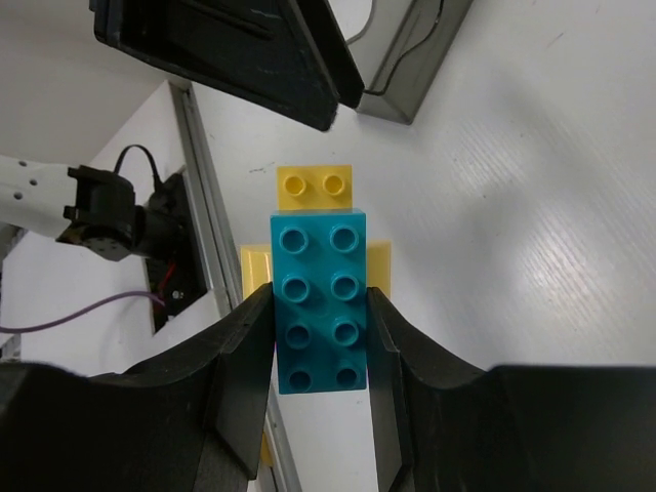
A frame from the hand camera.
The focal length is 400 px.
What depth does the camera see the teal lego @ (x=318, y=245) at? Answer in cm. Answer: 12.9 cm
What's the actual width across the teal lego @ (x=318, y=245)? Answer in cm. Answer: 2.9 cm
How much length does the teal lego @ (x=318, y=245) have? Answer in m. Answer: 0.060 m
